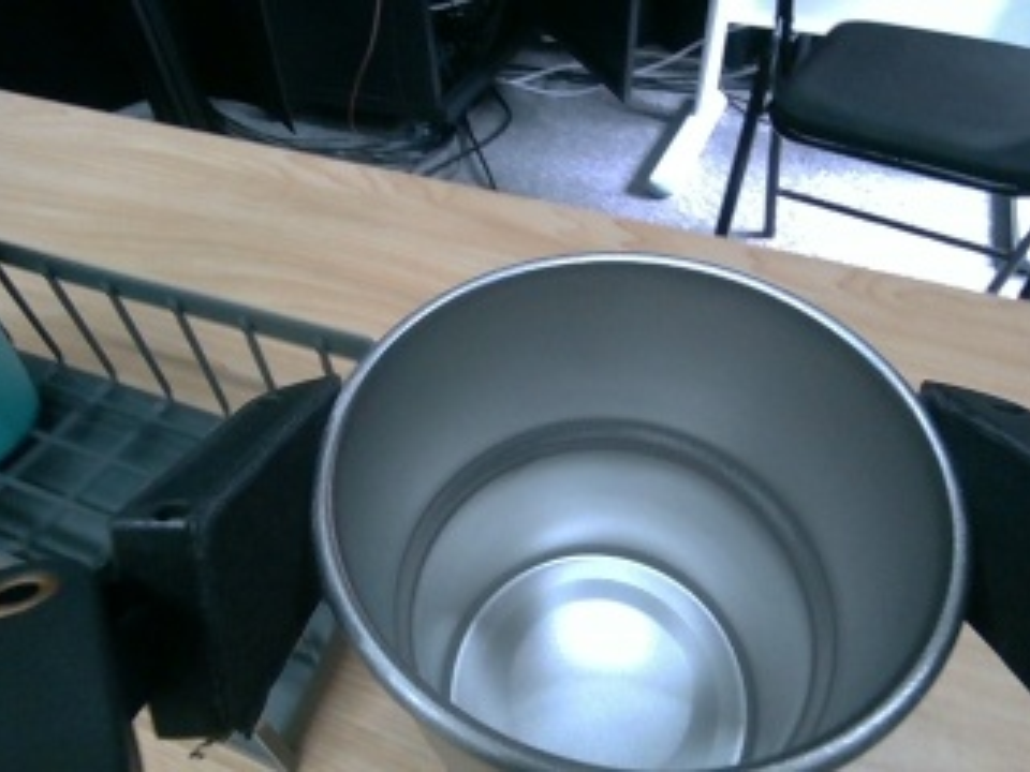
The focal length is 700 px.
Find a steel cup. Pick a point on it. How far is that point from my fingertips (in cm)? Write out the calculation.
Where the fingertips would meet: pixel (607, 426), depth ≈ 11.2 cm
Steel cup: pixel (645, 519), depth ≈ 12.9 cm
Ahead = object depth - fingertip depth = 12.9 - 11.2 = 1.7 cm
Right of the fingertips ≈ 0.8 cm
Down from the fingertips ≈ 1.8 cm
Straight-line distance = √(ahead² + right² + down²) = √(1.7² + 0.8² + 1.8²) = 2.6 cm
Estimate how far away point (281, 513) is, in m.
0.074
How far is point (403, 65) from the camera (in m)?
1.565
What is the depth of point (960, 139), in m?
0.832
